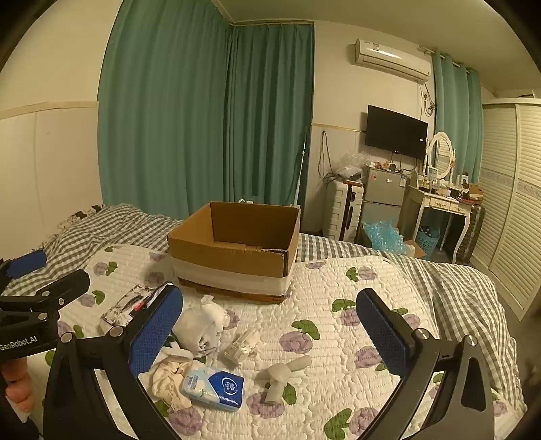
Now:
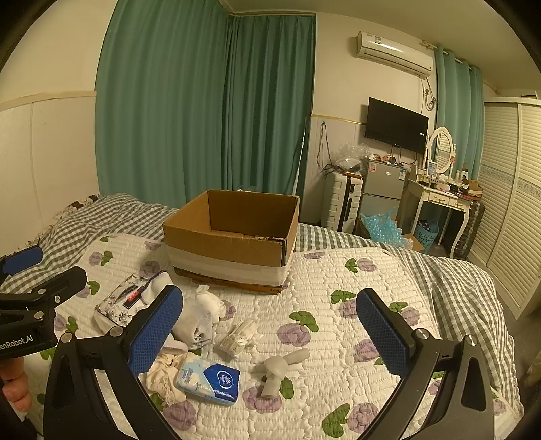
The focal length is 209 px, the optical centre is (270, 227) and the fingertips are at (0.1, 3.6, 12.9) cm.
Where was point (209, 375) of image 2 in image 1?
[214, 382]
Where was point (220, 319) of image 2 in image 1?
[224, 328]
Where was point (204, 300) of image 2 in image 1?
[209, 310]
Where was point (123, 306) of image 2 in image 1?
[129, 315]
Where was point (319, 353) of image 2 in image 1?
[321, 360]
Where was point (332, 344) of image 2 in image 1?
[333, 351]
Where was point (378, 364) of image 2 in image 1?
[379, 370]
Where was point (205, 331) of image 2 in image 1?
[210, 339]
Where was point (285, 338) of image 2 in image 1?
[288, 346]
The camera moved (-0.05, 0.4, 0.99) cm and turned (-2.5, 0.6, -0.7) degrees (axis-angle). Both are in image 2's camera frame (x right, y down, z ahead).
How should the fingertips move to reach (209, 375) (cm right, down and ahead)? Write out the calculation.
Same point in image 1: (214, 382)
Lens distortion: too large to triangulate
Estimated depth ≈ 18.9 cm
Right of the camera ≈ -7.1 cm
Down from the camera ≈ 17.2 cm
Offset = (right, down, depth) − fingertips = (-7.1, 17.2, 18.9) − (0.1, 3.6, 12.9) = (-7.2, 13.6, 6.0) cm
Between the fingers? no
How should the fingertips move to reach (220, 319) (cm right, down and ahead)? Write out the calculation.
Same point in image 1: (224, 328)
Lens distortion: too large to triangulate
Estimated depth ≈ 29.6 cm
Right of the camera ≈ -7.8 cm
Down from the camera ≈ 14.4 cm
Offset = (right, down, depth) − fingertips = (-7.8, 14.4, 29.6) − (0.1, 3.6, 12.9) = (-7.9, 10.8, 16.7) cm
Between the fingers? no
